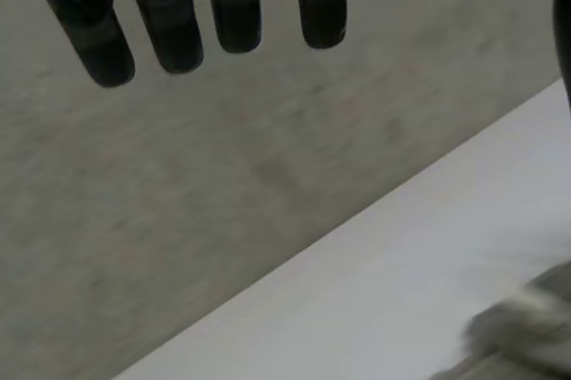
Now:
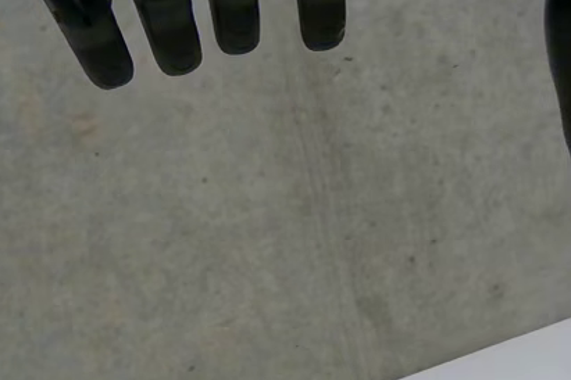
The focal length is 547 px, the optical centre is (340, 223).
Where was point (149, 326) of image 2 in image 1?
[92, 217]
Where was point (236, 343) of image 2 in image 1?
[188, 209]
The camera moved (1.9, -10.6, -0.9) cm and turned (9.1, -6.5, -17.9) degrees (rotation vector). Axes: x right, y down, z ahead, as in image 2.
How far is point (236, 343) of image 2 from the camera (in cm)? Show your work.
Match in image 1: (188, 209)
Lens distortion: small
Without the rotation = (188, 209) rotated by (-9.1, 6.5, 17.9) degrees = (250, 259)
Parallax in y = 259 - 343 = -84 px
Pixels from centre = 259 - 223 = 36 px
Depth = (focal length × move down - pixels from centre × move ahead) / parallax = (547 × (-10.6) - 36 × (-0.9)) / (-84) = (-5798.2 - (-32.4)) / (-84) = -5765.8 / (-84) = 68.6 cm
